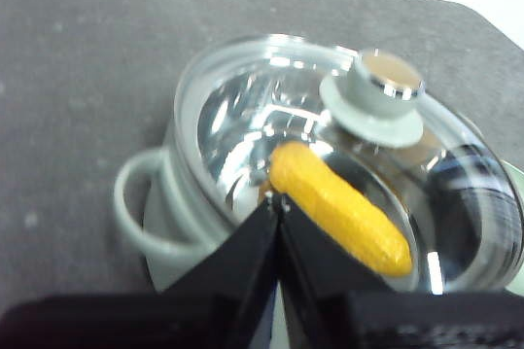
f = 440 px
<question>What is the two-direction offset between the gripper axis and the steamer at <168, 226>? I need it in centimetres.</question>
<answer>It's 6.3 centimetres left and 7.7 centimetres down in the gripper's frame.</answer>
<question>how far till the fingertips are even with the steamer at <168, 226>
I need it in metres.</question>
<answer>The steamer at <168, 226>: 0.104 metres.</answer>
